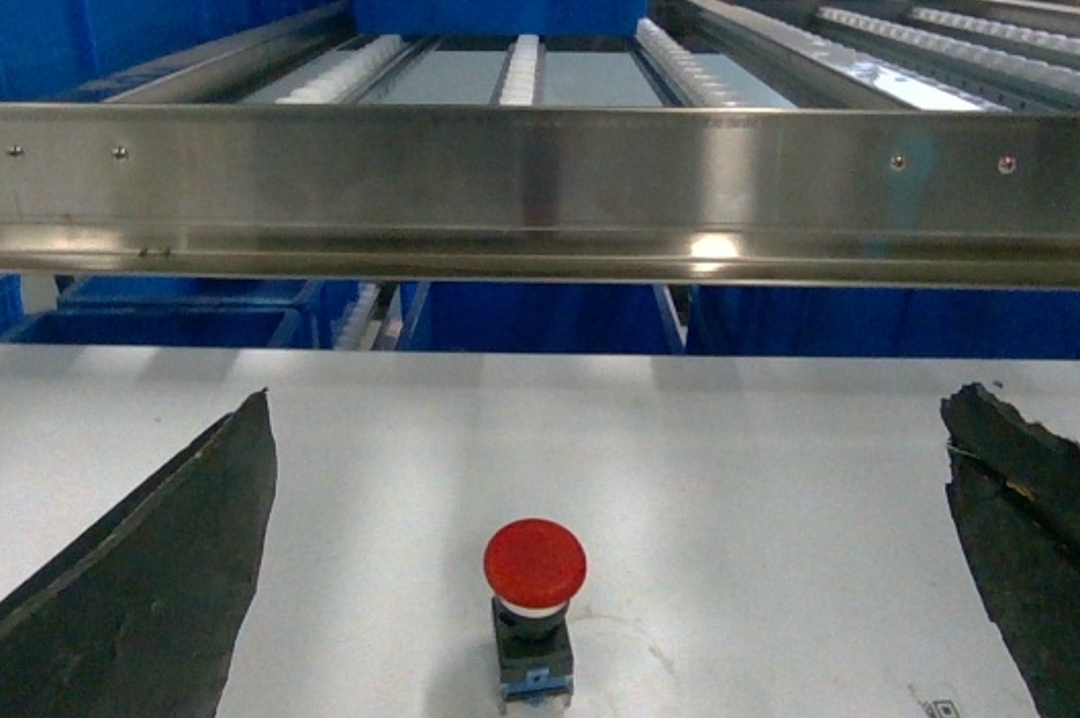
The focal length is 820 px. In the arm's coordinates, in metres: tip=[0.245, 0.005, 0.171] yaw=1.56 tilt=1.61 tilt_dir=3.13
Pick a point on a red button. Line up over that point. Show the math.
Red button: at (533, 588)
Where the gripper would land: below the image
Gap right in the image ≈ -0.009 m
Gap up in the image ≈ 0.124 m
Image right, in the arm's axes = (cos(yaw), sin(yaw)) = (cos(1.56), sin(1.56)) = (0.011, 1.000)
Image up, in the arm's axes = (-sin(yaw), cos(yaw)) = (-1.000, 0.011)
Move = gap right * image right + gap up * image up = -0.009 * (0.011, 1.000) + 0.124 * (-1.000, 0.011) = (-0.124, -0.008) m
New position = tip + move = (0.245, 0.005) + (-0.124, -0.008) = (0.121, -0.003) m
Distance to move = sqrt((-0.124)^2 + (-0.008)^2) = 0.124 m
Already lined up (within 0.02 m)? 0.124 >= 0.02, so no
